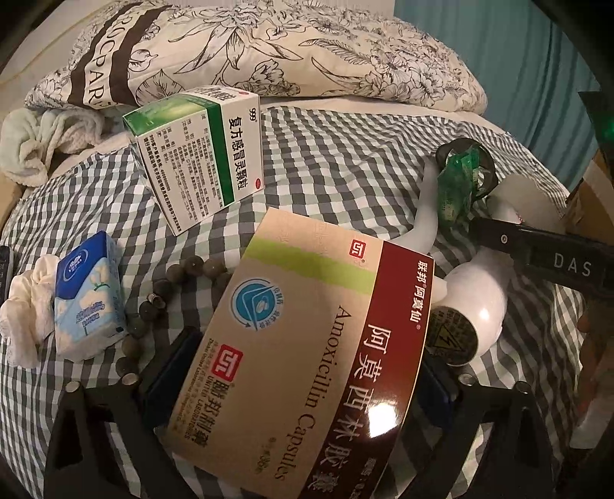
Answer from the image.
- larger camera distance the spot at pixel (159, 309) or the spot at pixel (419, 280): spot at pixel (159, 309)
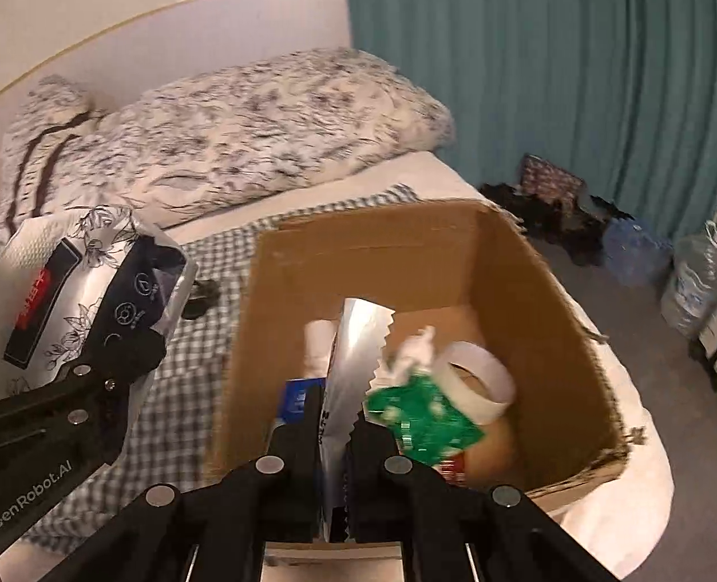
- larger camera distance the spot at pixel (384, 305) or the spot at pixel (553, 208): spot at pixel (553, 208)
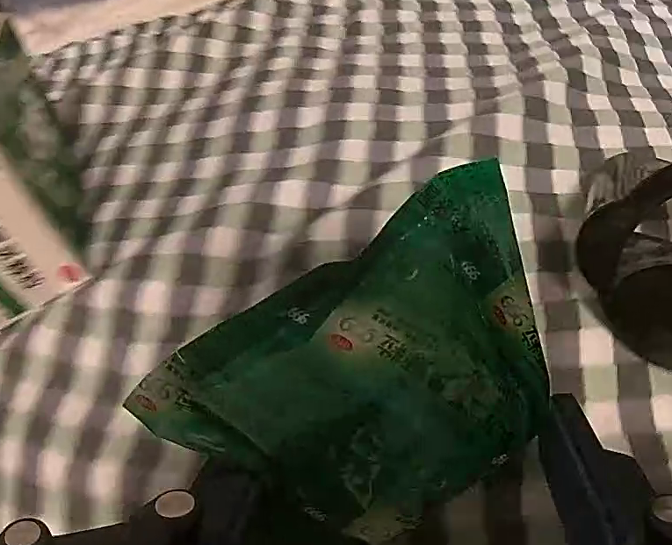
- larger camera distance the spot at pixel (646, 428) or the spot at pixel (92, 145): spot at pixel (92, 145)
